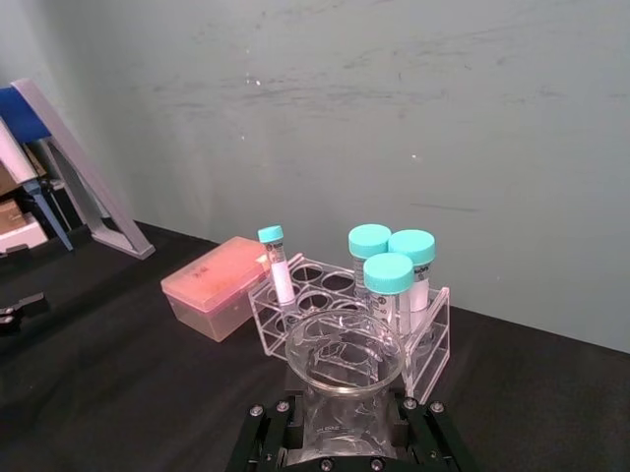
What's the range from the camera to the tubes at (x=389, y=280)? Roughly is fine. That's 25 cm.
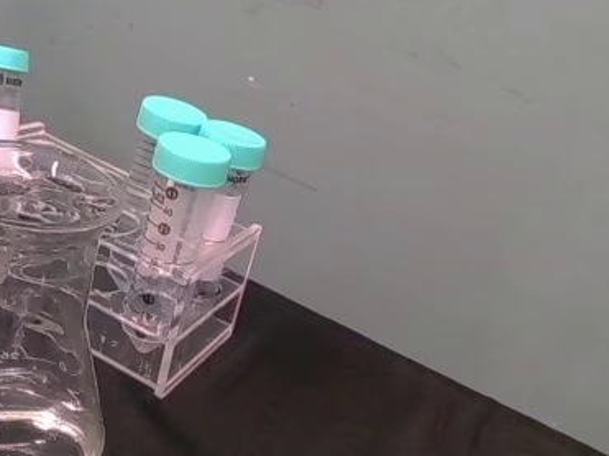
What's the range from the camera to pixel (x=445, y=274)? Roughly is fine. That's 70 cm.
